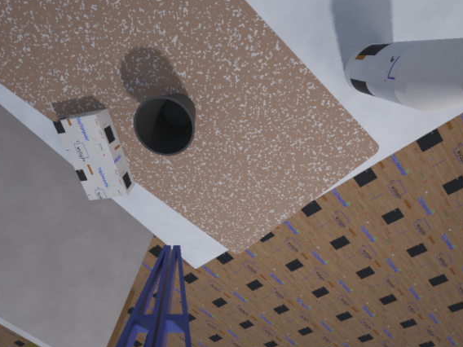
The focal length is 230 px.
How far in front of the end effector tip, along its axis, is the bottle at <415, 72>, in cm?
Looks like 14.9 cm.
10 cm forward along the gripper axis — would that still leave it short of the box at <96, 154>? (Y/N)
Y
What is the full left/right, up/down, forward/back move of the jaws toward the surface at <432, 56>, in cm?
Move the gripper 20.3 cm right, 5.7 cm up and 14.7 cm forward.
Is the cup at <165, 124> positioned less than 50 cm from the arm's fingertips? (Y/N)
Y
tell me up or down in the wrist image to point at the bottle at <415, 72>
The gripper should go up.
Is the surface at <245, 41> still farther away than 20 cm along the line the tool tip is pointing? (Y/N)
Y
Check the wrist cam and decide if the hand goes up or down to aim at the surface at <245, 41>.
That's a move up.
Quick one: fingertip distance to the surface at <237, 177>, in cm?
About 31.8 cm.
